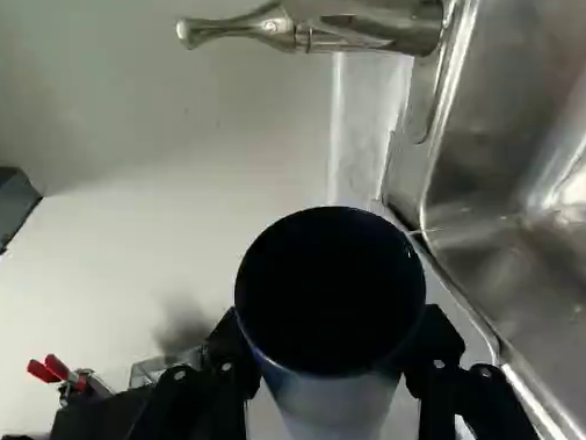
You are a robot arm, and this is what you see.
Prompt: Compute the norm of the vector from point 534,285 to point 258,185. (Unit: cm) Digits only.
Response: 44.0

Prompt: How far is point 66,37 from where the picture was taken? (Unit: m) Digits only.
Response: 0.352

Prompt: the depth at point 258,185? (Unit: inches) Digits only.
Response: 19.8

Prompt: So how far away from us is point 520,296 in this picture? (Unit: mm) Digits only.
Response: 301

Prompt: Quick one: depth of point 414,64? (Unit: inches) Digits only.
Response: 13.8

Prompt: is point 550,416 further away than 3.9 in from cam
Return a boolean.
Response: True

